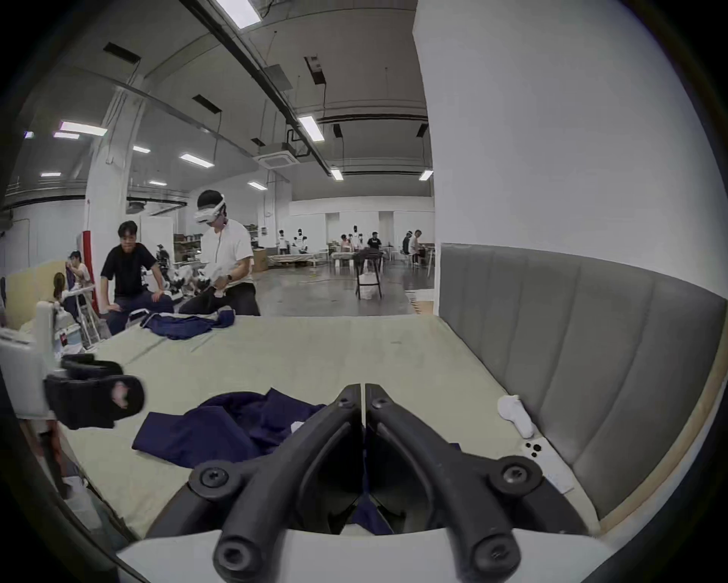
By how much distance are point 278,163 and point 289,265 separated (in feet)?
11.951

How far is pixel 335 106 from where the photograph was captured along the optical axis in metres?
4.068

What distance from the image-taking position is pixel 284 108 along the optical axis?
9.651 ft

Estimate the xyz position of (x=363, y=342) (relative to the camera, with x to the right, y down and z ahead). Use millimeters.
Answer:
(-3, 198, 834)

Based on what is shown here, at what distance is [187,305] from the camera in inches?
48.09

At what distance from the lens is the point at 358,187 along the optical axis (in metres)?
7.308

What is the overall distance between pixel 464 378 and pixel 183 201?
1147.1 cm

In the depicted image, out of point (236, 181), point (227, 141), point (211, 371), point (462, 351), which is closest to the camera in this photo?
point (211, 371)

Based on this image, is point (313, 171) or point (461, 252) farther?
point (313, 171)

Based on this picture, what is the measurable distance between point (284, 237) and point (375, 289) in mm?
5580

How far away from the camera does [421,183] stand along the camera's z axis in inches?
287.96

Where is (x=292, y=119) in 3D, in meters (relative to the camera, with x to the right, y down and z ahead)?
(-1.485, -3.582, 3.383)

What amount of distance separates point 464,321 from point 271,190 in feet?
28.190

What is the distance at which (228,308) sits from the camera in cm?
128.8

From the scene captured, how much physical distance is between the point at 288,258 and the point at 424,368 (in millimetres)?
7664

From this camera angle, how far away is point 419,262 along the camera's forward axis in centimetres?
697.9

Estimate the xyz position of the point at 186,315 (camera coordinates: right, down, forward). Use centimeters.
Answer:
(-116.8, 15.6, 110.1)

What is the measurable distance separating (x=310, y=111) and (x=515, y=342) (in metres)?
6.220

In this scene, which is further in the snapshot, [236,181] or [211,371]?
[236,181]

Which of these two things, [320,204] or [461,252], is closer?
[461,252]

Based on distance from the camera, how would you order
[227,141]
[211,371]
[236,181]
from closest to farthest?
[211,371] < [227,141] < [236,181]

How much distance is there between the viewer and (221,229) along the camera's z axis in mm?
1267

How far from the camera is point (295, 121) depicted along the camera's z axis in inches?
137.49
